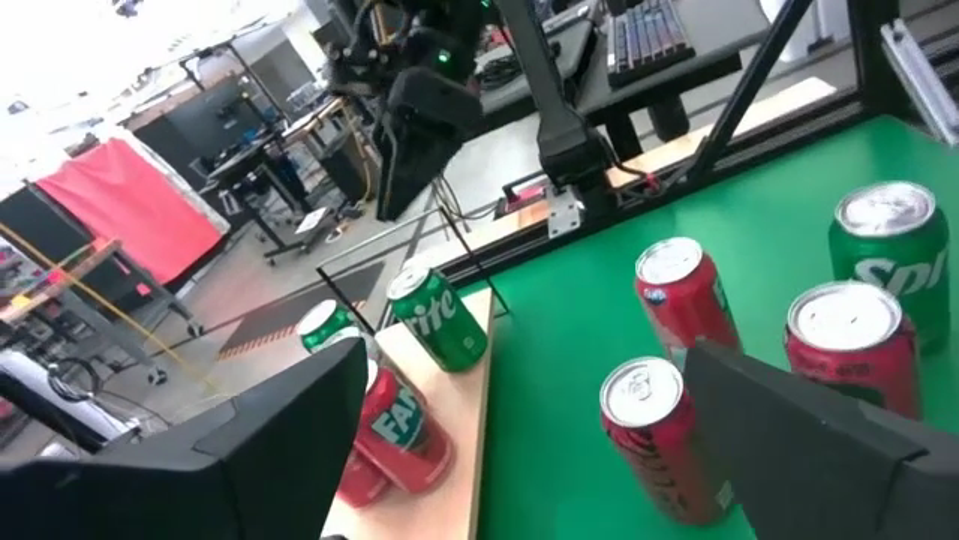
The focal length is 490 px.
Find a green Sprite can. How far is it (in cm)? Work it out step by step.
Position in the image: (430, 309)
Endpoints: (399, 273), (476, 361)
Span in the image = √((476 - 399)² + (361 - 273)²) = 117 px
Actual span ≈ 12.9 cm
Distance from the camera = focal length × actual span / span in the image = 490 × 12.9 / 117 = 54.0 cm
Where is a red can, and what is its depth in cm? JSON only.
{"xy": [850, 332], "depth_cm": 27.1}
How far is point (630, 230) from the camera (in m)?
0.671
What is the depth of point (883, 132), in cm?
56.4
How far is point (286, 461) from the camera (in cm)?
7.2
